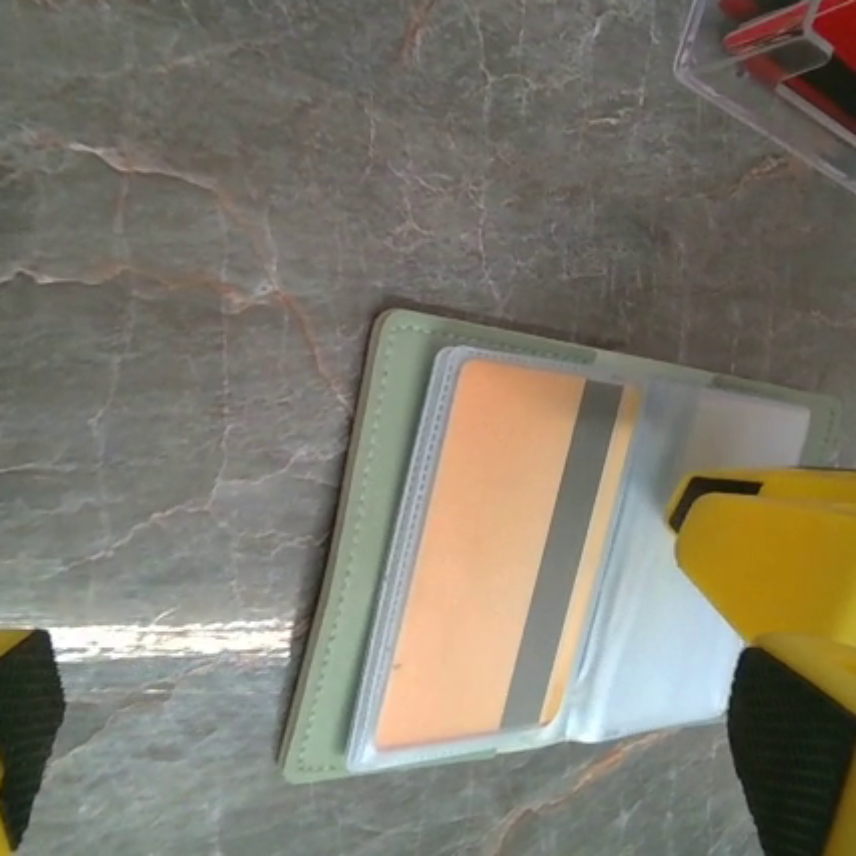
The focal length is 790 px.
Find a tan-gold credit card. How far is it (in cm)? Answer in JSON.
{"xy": [522, 490], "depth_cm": 17.6}
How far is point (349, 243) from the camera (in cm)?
15.2
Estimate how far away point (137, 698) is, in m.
0.151
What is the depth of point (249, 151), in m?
0.139
